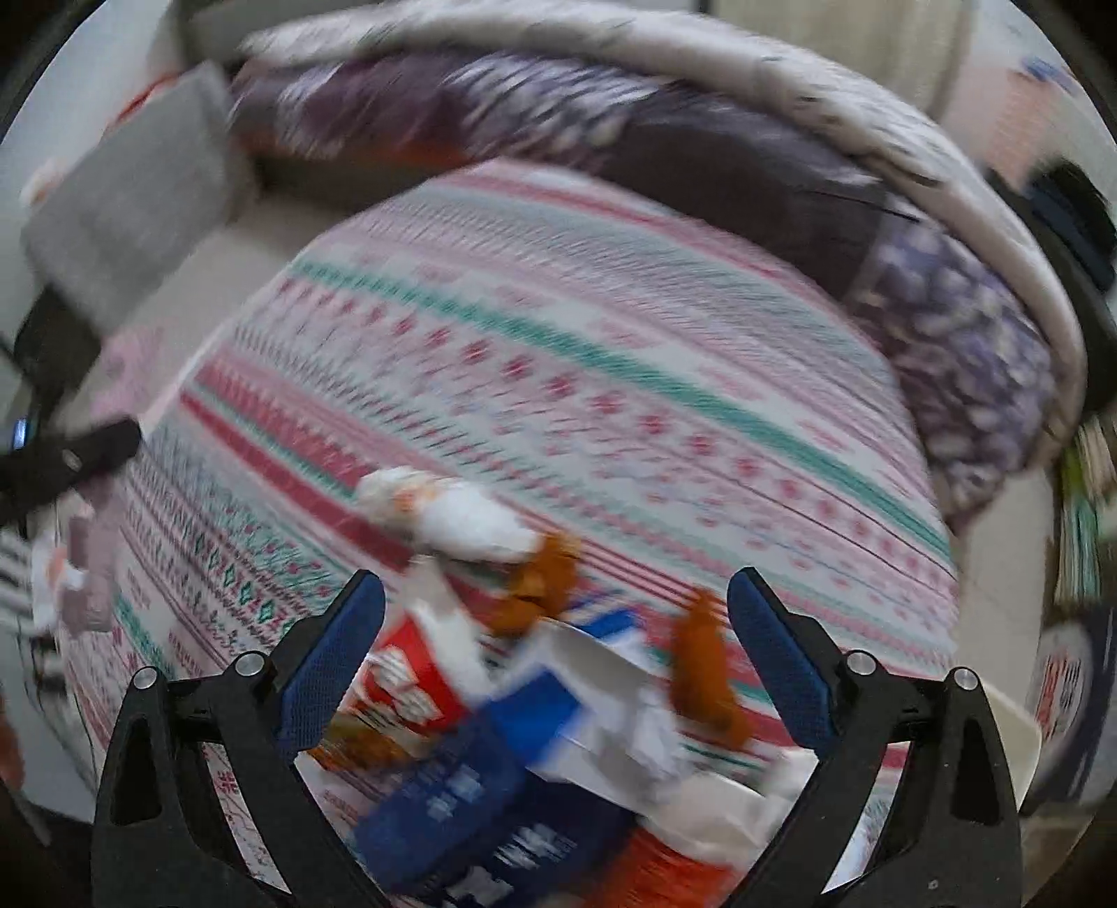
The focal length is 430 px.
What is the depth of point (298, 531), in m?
0.208
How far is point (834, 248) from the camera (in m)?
0.285
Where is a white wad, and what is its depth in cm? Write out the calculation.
Location: (447, 513)
Endpoints: (439, 555), (457, 478)
Apparent size = √((457 - 439)² + (555 - 478)²) = 79 px
Actual size ≈ 3.7 cm
Distance = focal length · actual size / apparent size = 430 · 3.7 / 79 = 20.1 cm
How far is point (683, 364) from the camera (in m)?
0.249
